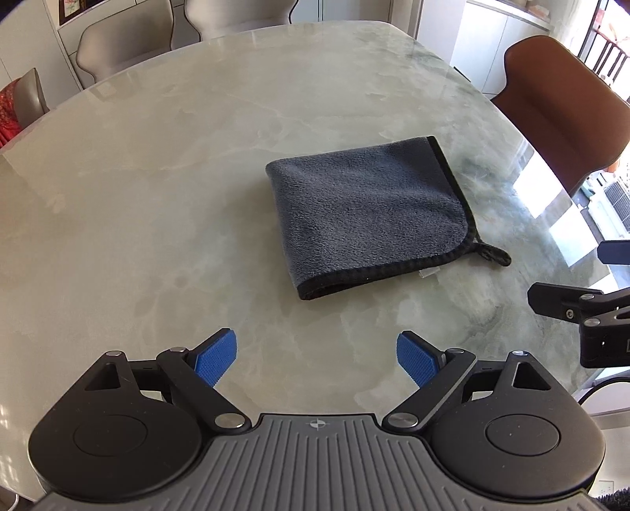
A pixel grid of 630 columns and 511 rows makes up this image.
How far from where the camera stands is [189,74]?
17.19 inches

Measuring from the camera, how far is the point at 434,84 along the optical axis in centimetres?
40.8

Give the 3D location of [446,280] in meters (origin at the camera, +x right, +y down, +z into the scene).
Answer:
(0.115, 0.014, 0.246)

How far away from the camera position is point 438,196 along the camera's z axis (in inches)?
10.26

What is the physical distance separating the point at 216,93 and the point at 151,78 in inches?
9.27

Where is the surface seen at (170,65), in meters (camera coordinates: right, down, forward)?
(-0.320, -0.434, 0.471)

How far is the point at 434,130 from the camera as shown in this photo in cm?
34.3

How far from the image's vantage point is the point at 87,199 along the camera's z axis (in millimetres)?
300

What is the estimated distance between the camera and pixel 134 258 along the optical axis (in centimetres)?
25.5

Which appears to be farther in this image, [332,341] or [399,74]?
[399,74]

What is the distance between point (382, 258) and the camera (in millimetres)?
231

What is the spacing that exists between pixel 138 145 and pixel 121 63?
1.011 m

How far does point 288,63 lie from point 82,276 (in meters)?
0.464

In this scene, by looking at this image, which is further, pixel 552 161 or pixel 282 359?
pixel 552 161

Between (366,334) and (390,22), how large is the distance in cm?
168.0

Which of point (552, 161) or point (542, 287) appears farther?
point (552, 161)

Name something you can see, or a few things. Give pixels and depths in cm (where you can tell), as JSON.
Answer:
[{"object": "marble table", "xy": [158, 177], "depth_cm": 30.6}, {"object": "brown chair", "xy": [567, 106]}, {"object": "grey towel", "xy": [366, 212], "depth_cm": 25.2}]

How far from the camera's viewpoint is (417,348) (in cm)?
11.2
